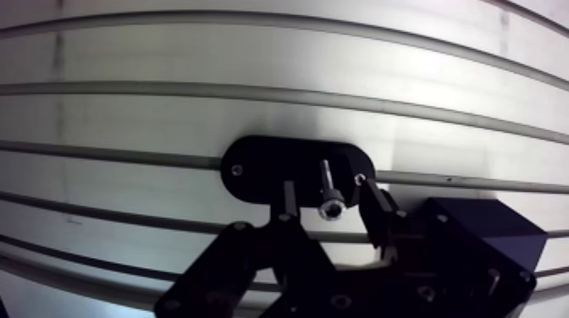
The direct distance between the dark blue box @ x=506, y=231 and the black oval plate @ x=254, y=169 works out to 0.176 meters.
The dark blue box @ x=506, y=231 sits 0.170 meters from the camera.
